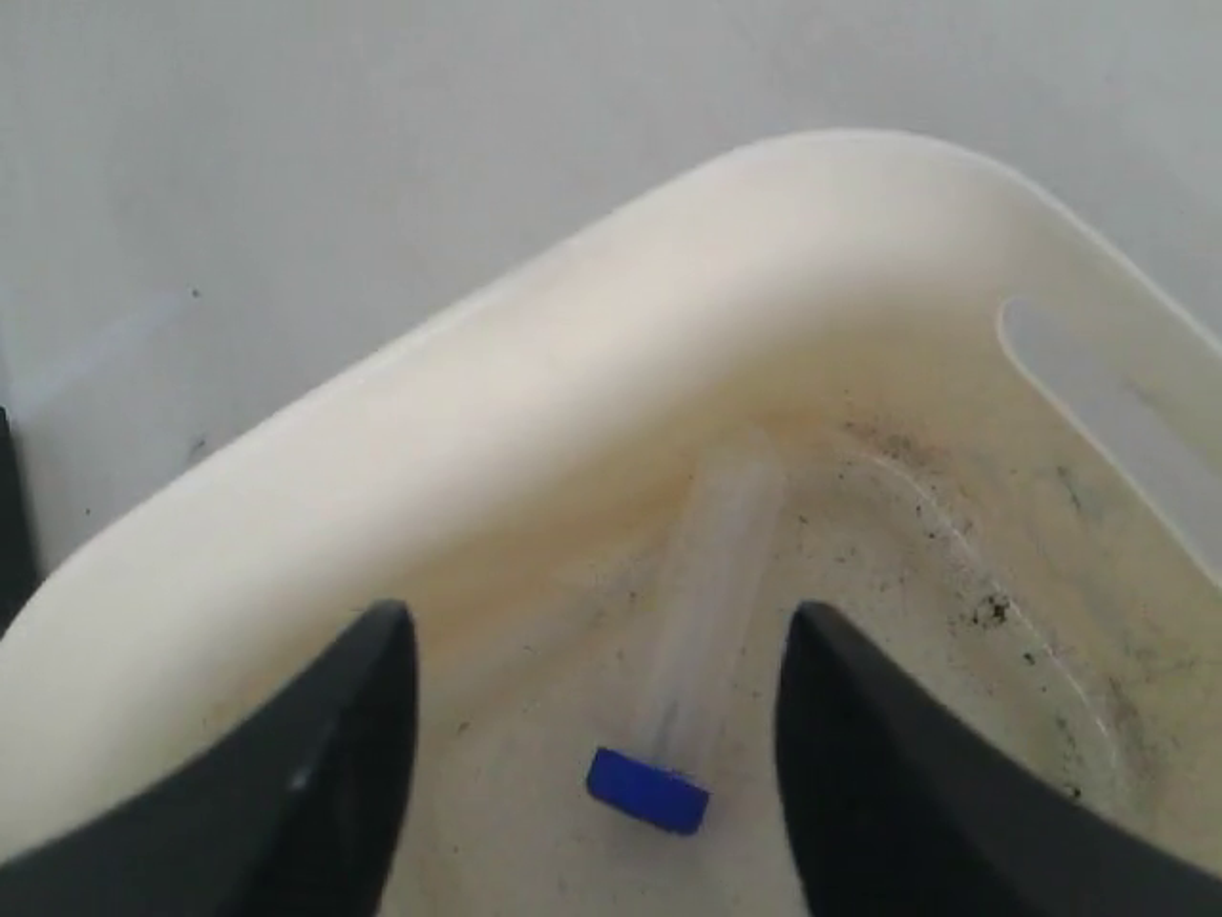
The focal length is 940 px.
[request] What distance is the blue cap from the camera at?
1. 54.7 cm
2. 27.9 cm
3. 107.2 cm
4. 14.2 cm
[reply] 2
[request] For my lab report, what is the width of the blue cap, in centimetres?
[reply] 1.6 cm
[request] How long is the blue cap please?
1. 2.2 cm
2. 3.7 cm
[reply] 2
